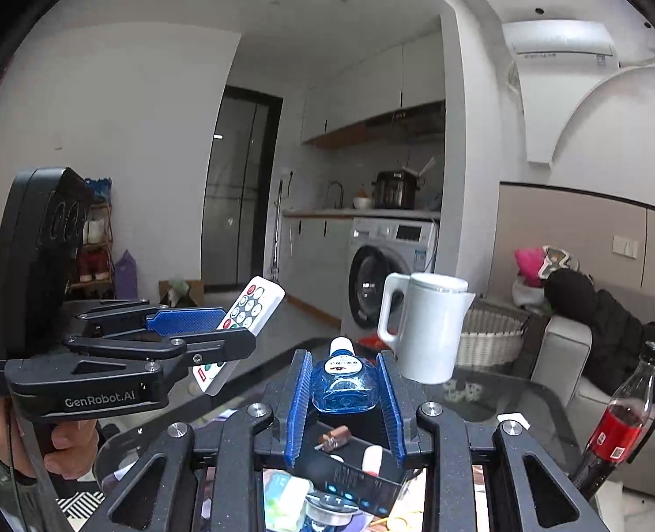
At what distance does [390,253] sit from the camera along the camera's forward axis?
1.459 metres

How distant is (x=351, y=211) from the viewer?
6.068 ft

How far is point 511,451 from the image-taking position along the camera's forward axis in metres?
0.047

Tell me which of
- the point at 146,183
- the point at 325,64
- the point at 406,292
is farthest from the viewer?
the point at 325,64

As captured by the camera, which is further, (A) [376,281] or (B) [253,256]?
(B) [253,256]

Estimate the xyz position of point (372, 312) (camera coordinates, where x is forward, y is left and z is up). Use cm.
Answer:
(146.1, -24.6, -25.5)

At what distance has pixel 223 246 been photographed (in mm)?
2479

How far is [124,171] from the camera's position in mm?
1334

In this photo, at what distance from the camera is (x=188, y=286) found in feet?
4.955

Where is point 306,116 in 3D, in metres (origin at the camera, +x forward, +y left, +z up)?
(2.627, 0.241, 1.632)

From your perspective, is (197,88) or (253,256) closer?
(197,88)

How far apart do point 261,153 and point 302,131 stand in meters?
0.523

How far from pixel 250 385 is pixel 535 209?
5.606 feet

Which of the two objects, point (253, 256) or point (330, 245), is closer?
point (330, 245)

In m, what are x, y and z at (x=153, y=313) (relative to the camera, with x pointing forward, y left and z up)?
(0.153, 0.118, -0.029)

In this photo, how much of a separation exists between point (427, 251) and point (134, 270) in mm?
1640

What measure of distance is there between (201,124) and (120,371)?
200.7 cm

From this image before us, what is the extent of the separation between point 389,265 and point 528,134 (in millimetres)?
1264

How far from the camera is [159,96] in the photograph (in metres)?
1.344

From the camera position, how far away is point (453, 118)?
1.148 meters

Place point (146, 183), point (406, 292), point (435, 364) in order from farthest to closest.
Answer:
point (146, 183) > point (406, 292) > point (435, 364)

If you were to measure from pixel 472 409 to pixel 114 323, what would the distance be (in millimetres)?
547

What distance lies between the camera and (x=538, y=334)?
3.082 ft
